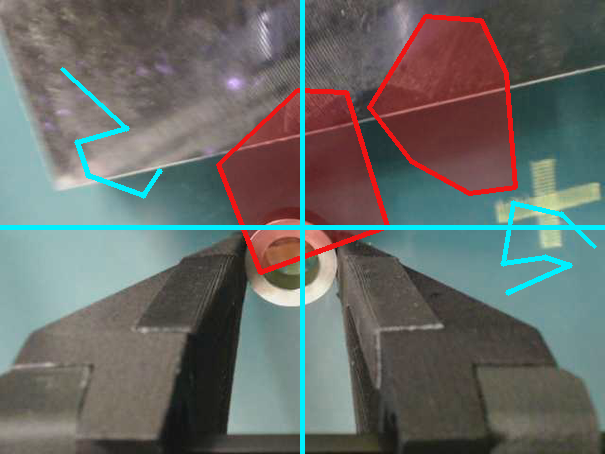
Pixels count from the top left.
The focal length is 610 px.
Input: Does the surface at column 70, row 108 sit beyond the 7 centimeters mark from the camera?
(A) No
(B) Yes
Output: (B) Yes
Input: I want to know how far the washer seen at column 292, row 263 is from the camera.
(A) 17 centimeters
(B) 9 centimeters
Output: (A) 17 centimeters
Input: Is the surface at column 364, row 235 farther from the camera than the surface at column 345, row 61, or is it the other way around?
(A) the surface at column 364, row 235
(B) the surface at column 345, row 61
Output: (A) the surface at column 364, row 235
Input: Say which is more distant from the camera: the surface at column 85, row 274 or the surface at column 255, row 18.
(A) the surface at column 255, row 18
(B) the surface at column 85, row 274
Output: (B) the surface at column 85, row 274
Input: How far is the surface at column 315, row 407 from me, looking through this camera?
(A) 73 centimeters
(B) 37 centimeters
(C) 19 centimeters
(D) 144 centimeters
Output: (C) 19 centimeters
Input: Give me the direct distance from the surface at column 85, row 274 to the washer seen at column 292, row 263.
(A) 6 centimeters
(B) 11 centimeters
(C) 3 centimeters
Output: (A) 6 centimeters
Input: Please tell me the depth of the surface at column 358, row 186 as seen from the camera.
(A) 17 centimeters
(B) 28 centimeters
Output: (A) 17 centimeters
